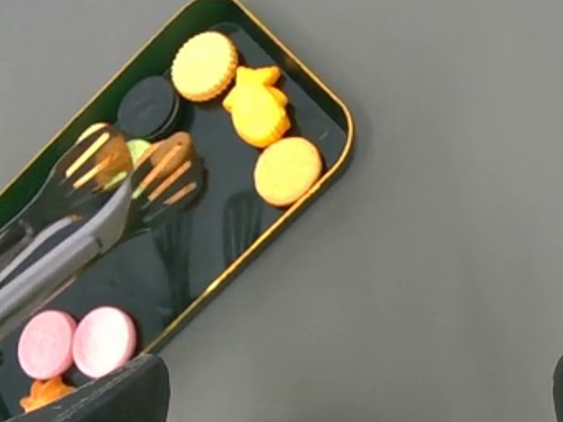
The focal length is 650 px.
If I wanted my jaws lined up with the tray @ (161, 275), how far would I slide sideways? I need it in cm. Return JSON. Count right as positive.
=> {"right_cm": -13.2}
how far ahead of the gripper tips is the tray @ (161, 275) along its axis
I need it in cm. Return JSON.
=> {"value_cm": 18.9}
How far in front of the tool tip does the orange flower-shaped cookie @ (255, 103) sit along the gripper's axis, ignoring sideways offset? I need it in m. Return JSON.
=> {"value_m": 0.263}
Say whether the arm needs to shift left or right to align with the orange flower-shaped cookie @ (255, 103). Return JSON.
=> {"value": "left"}
